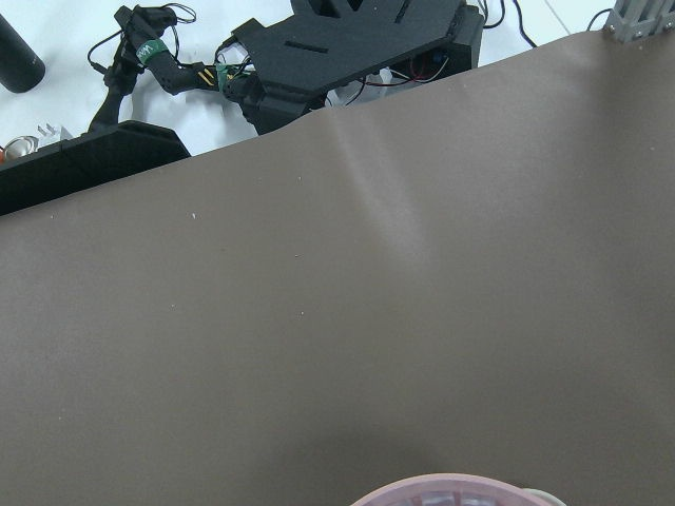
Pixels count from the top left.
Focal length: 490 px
Question: What depth would a depth sensor at the camera report for the spot at x=282, y=448? Use cm. Format: JSON
Answer: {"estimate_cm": 39.0}

Question: I need the actual distance from the spot at x=39, y=114 to the spot at x=13, y=275, not the on-screen one. Use cm. Format: JSON
Answer: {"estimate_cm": 35.4}

Question: Tell me the distance between the camera and the spot at x=344, y=386. Use cm. Format: JSON
Answer: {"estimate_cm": 40.3}

Question: Camera-to-spot at x=39, y=114 range? Use cm. Format: JSON
Answer: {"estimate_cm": 73.8}

Question: I'm trying to tell which is farther from the camera, the spot at x=377, y=179 or the spot at x=441, y=413. Format: JSON
Answer: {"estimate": "spot at x=377, y=179"}

